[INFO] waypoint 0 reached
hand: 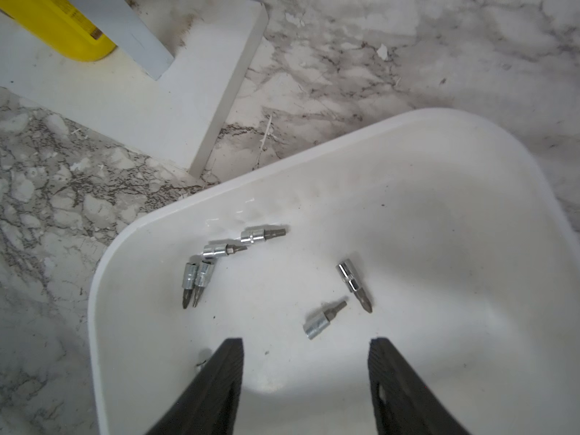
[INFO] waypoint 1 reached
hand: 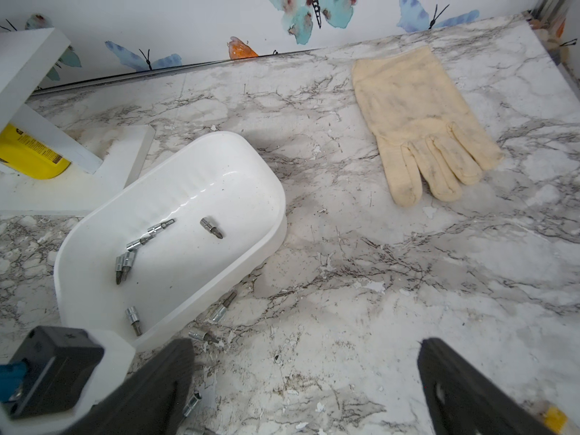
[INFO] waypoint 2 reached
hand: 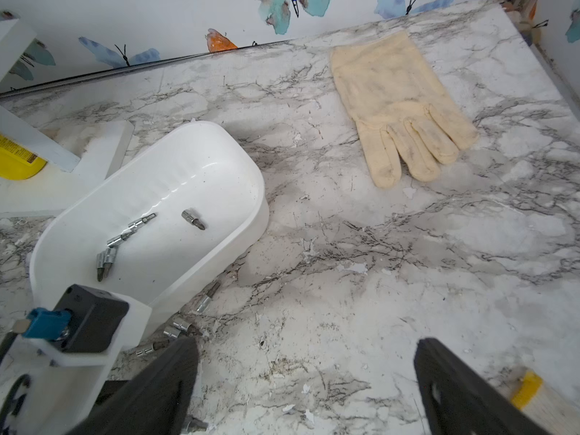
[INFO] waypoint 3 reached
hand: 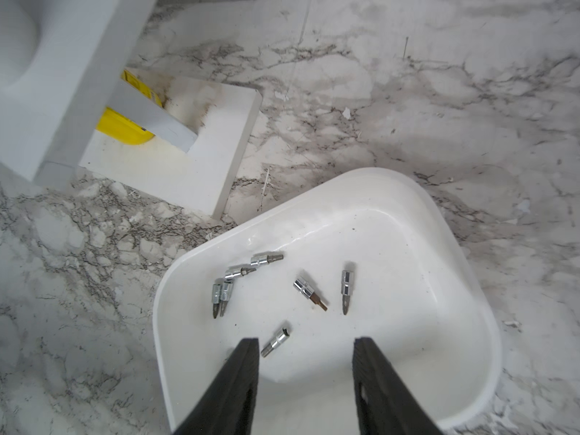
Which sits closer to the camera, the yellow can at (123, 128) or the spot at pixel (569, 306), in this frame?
the spot at pixel (569, 306)
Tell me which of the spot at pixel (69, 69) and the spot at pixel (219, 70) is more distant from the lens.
the spot at pixel (219, 70)
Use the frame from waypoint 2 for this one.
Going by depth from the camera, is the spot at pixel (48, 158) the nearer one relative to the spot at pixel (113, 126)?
yes
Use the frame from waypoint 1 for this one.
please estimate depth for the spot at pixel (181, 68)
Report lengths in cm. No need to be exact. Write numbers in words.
fifty-one centimetres
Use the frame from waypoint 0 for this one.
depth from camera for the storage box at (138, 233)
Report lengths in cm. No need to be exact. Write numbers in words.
fifteen centimetres
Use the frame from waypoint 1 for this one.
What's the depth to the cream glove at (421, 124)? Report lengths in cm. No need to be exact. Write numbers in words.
thirty-one centimetres
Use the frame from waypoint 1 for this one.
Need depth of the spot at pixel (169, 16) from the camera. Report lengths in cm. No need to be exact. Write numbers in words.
forty-four centimetres
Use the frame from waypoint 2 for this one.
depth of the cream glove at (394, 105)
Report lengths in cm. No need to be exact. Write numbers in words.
thirty-two centimetres
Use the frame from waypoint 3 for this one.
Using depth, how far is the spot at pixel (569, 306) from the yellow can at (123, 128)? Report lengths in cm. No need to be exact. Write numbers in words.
forty-four centimetres
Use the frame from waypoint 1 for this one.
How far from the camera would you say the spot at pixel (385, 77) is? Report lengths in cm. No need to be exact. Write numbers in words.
thirty-six centimetres
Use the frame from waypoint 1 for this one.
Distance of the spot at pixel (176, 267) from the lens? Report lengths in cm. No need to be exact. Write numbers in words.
thirty-one centimetres
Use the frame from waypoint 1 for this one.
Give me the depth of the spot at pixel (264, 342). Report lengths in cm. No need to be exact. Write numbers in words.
twenty-six centimetres
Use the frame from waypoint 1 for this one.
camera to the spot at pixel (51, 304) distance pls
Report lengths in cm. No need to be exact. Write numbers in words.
thirty-three centimetres
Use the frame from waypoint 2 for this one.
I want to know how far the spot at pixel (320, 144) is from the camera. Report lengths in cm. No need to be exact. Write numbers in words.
thirty-three centimetres
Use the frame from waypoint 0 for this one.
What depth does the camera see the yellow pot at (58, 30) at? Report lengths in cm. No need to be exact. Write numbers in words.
nineteen centimetres
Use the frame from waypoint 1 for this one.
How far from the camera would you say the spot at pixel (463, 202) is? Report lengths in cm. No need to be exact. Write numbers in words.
twenty-eight centimetres
